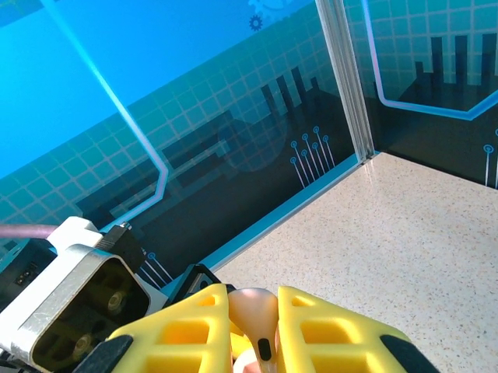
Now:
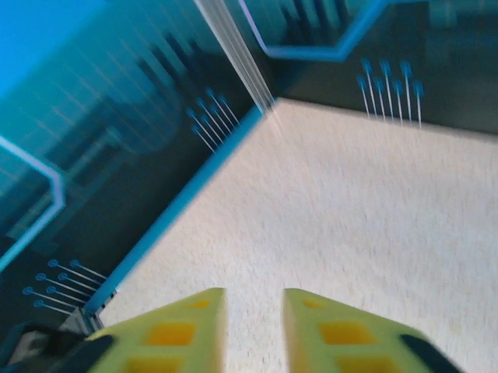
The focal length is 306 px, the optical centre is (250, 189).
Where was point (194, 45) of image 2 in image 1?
[314, 82]
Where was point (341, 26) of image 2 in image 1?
[482, 85]
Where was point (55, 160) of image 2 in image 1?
[169, 156]
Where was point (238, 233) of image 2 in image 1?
[318, 271]
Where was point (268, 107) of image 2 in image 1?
[368, 158]
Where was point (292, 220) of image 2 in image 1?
[383, 272]
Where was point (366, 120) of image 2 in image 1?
[483, 188]
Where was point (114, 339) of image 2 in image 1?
on the gripper
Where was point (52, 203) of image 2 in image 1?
[153, 194]
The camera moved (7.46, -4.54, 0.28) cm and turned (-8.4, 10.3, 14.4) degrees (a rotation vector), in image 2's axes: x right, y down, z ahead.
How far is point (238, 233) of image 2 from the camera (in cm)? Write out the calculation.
Match in image 1: (318, 271)
Lens distortion: small
With the camera's turn undone = (318, 271) rotated by (8.4, -10.3, -14.4) degrees = (273, 212)
Disparity in x = 273 - 238 = 35 px
Pixels from centre = 273 - 250 = 23 px
Depth = (focal length × move right - pixels from centre × move ahead) / disparity = (306 × 7.46 - 23 × 0.28) / 35 = (2282.76 - 6.44) / 35 = 2276.32 / 35 = 65.0 cm
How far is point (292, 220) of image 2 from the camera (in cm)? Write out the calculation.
Match in image 1: (383, 272)
Lens distortion: small
With the camera's turn undone = (383, 272) rotated by (8.4, -10.3, -14.4) degrees = (330, 196)
Disparity in x = 330 - 292 = 38 px
Pixels from centre = 330 - 250 = 80 px
Depth = (focal length × move right - pixels from centre × move ahead) / disparity = (306 × 7.46 - 80 × 0.28) / 38 = (2282.76 - 22.4) / 38 = 2260.36 / 38 = 59.5 cm
